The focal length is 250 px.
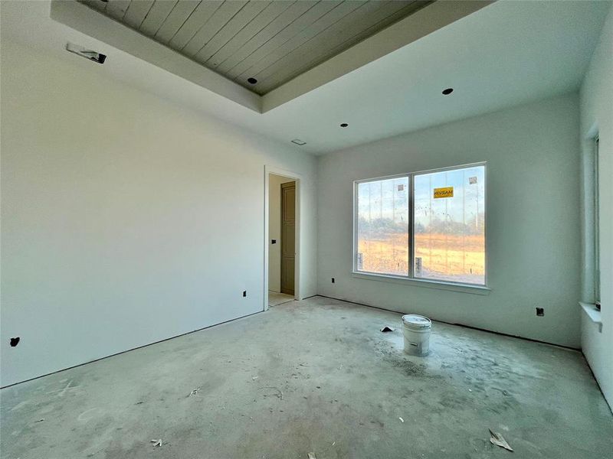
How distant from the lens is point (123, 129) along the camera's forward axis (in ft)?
8.95

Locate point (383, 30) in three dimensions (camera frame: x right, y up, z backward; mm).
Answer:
(695, 1803, -2260)

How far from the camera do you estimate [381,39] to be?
7.38 ft

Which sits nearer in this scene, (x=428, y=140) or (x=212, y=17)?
(x=212, y=17)

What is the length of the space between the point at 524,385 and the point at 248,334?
281 cm

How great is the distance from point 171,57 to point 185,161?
1.13m

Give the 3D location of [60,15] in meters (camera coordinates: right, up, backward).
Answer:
(-1.91, 1.66, -1.94)

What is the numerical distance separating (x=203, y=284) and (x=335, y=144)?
326cm

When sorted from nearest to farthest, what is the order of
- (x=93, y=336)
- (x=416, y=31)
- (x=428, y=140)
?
(x=416, y=31) < (x=93, y=336) < (x=428, y=140)

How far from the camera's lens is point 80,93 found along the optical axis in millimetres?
2451

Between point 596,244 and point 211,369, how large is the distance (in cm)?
402

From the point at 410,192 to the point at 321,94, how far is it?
2.15 metres

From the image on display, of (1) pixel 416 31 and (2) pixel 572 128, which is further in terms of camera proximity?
(2) pixel 572 128

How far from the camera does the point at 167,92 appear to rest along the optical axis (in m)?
2.91

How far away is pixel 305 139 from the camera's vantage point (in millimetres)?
4355

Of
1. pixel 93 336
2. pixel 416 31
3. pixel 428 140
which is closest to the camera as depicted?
pixel 416 31

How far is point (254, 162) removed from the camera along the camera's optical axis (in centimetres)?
405

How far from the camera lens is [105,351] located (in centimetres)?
258

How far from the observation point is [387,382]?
218cm

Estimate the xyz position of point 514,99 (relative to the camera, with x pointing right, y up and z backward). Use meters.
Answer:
(2.46, 1.55, -2.96)

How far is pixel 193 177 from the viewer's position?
331 centimetres

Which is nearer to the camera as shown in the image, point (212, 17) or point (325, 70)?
point (212, 17)

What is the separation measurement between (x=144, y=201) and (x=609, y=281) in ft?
14.1
